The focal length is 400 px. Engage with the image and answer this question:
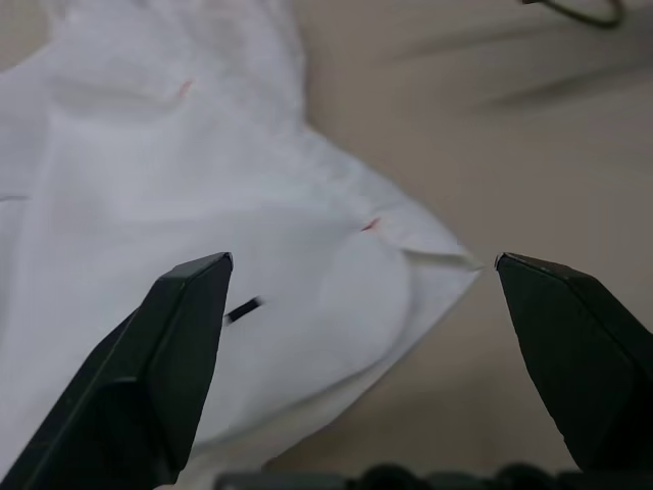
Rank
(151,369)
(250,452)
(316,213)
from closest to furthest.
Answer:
(151,369) → (250,452) → (316,213)

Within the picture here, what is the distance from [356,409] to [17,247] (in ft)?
0.49

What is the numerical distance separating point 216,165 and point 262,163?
22mm

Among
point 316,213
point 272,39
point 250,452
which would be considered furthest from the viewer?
point 272,39

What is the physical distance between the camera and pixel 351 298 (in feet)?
0.48

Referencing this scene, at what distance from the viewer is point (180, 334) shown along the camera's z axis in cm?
6.9

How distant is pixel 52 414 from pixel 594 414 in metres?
0.09

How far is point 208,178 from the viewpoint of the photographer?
0.603ft

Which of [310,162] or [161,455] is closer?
[161,455]

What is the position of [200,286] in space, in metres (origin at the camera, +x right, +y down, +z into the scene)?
(-0.025, 0.008, 0.081)

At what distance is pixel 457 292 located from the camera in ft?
0.50

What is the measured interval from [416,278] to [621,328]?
0.09m

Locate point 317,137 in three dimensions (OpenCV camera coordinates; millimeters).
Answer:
(-4, -54, 199)

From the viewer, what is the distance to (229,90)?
21.5cm

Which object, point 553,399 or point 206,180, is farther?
point 206,180

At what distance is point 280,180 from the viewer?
0.18 metres

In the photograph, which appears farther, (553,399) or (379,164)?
(379,164)

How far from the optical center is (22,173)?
0.19m

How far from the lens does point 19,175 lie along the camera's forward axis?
0.623ft

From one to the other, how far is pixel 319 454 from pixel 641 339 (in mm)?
96

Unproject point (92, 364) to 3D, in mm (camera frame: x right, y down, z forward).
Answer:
(-36, 18, 62)

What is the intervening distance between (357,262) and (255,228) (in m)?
0.04

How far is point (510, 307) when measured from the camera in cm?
9.8
